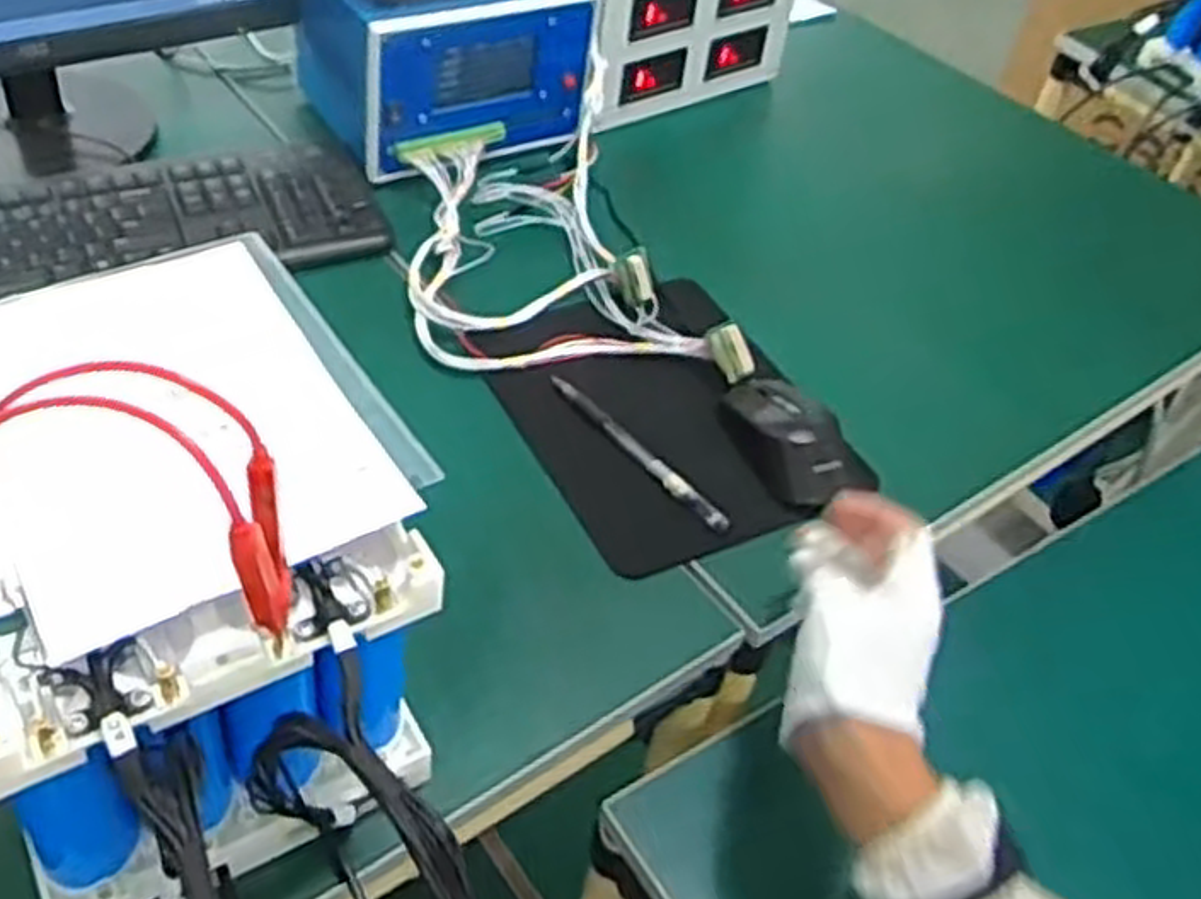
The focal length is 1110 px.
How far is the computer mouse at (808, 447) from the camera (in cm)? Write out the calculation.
Edge pixels: (734, 384), (823, 511)
True size parallel to the image plane ≈ 10.1 cm
Size in the image = √((823 - 734)² + (511 - 384)²) = 155 px
Depth = focal length × true size / size in the image = 1110 × 10.1 / 155 = 72.3 cm
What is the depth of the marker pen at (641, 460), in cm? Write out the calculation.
Edge pixels: (551, 377), (727, 532)
True size parallel to the image plane ≈ 15.3 cm
Size in the image = √((727 - 551)² + (532 - 377)²) = 235 px
Depth = focal length × true size / size in the image = 1110 × 15.3 / 235 = 72.3 cm
